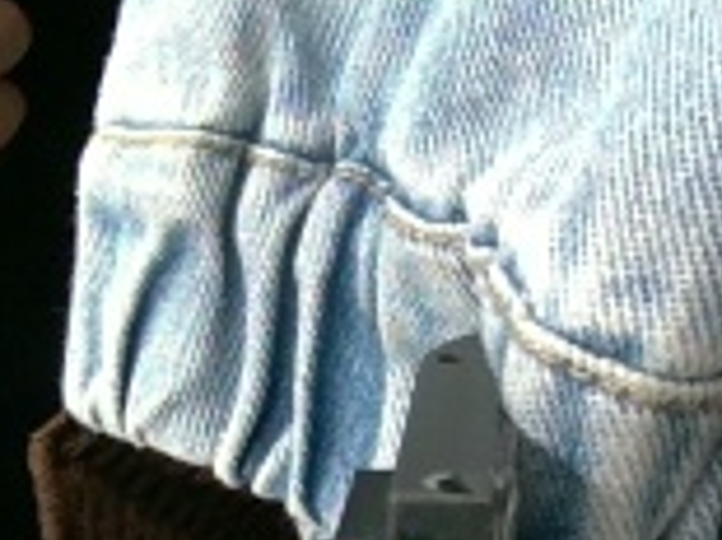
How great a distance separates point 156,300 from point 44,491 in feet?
0.779

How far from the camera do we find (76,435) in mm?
399

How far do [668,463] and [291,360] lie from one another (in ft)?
0.243

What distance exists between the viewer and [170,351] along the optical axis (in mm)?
149

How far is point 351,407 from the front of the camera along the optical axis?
138 millimetres

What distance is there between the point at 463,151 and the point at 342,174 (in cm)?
2.8

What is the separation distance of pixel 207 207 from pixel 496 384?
0.067m

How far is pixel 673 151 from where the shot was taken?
76 millimetres

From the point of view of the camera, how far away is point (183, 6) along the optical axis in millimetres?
147

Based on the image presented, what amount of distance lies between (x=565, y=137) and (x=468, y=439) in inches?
1.14

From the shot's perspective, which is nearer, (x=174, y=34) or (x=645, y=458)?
(x=645, y=458)

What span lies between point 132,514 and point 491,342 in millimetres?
340

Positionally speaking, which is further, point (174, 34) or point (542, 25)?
point (174, 34)

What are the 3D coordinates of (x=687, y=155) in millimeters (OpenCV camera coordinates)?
(25, -9, 75)

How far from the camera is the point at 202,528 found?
0.431 metres

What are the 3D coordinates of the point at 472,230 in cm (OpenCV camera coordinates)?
(1.2, -0.4, 10.3)

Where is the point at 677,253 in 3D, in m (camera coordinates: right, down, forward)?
(0.025, -0.001, 0.076)

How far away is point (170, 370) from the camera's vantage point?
0.148 m

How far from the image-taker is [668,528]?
84 millimetres

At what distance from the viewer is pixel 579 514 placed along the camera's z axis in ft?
0.272
